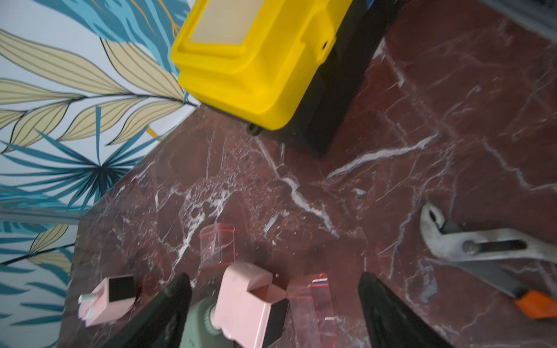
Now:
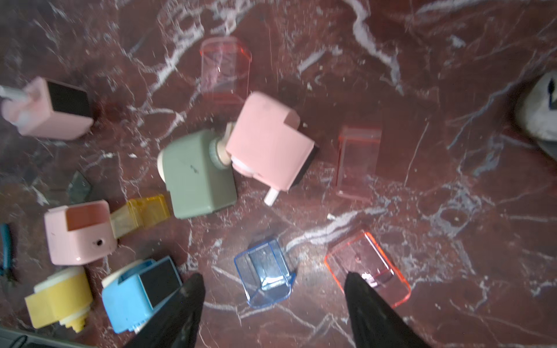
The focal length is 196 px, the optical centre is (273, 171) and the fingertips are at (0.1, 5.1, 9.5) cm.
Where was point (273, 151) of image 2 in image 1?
[243, 317]
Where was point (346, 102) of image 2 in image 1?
[301, 250]
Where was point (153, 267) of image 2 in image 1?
out of view
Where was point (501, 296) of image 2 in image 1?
out of view
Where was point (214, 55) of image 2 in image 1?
[207, 237]
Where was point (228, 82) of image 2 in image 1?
[220, 250]
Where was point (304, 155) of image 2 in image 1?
[265, 317]
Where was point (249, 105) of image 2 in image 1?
[224, 279]
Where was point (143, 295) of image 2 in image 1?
out of view
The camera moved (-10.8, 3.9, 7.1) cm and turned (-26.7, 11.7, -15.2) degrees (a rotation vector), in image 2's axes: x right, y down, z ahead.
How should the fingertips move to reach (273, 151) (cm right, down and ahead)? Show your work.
Match in image 1: (243, 317)
Lens distortion: small
Without the rotation = (243, 317) rotated by (26.7, -11.7, 15.2) degrees = (187, 195)
Shift in x = 187 - 273 = -86 px
Pixels from centre = 187 - 273 = -86 px
Depth = (focal length * move right - pixels from centre * move ahead) / shift = (196 * (-10.8) - (-86) * 7.1) / (-86) = (-2116.8 - (-610.6)) / (-86) = -1506.2 / (-86) = 17.5 cm
Right of the camera = (x - centre x) * depth / focal length = (273 - 273) * 17.5 / 196 = 0.0 cm
Down from the camera = (y - centre y) * depth / focal length = (151 - 171) * 17.5 / 196 = -1.8 cm
Offset = (right, down, depth) - fingertips = (0.0, -1.8, 17.5) - (0.1, 5.1, 9.5) = (-0.1, -6.9, 8.0) cm
Is that point where the fingertips would close? no
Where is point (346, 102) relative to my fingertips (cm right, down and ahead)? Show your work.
Match in image 1: (301, 250)
Lens distortion: small
Without the rotation = (301, 250) rotated by (26.7, -11.7, 15.2) degrees = (252, 154)
Shift in x = 252 - 346 = -94 px
Pixels from centre = 252 - 273 = -21 px
Depth = (focal length * move right - pixels from centre * move ahead) / shift = (196 * (-10.8) - (-21) * 7.1) / (-94) = (-2116.8 - (-149.1)) / (-94) = -1967.7 / (-94) = 20.9 cm
Right of the camera ~ 7.8 cm
Down from the camera ~ -6.9 cm
Offset = (right, down, depth) - fingertips = (7.8, -6.9, 20.9) - (0.1, 5.1, 9.5) = (7.7, -12.0, 11.4) cm
Is that point where the fingertips would close? no
